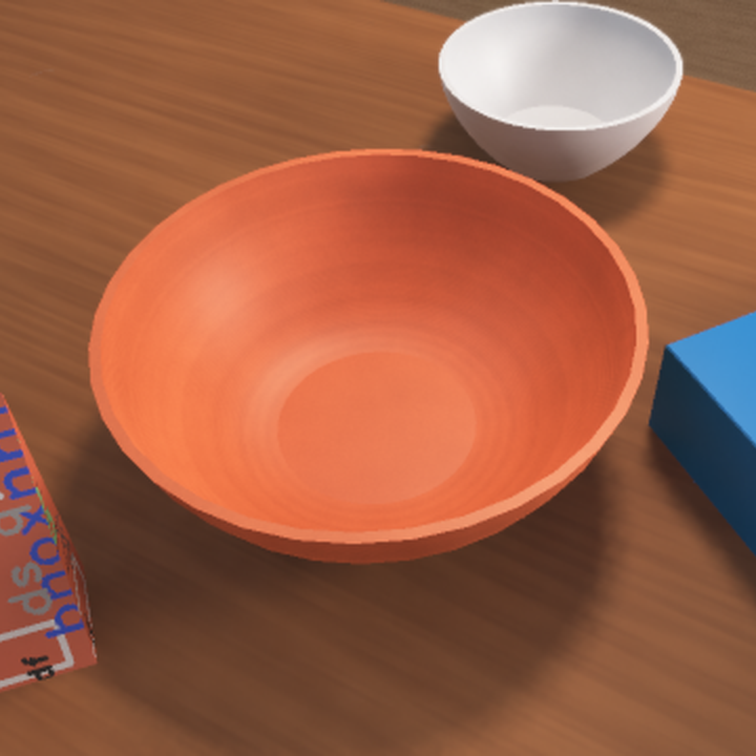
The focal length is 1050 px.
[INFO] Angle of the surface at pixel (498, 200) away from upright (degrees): 18
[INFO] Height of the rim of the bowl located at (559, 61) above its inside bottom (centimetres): 3.4
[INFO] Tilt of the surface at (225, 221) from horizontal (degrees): 72
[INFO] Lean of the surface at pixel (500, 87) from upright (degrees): 37
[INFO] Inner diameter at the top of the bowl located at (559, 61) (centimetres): 8.4
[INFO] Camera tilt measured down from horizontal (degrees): 47
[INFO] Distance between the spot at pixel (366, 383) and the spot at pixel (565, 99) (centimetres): 17.1
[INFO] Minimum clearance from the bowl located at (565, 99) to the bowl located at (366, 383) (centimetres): 4.2
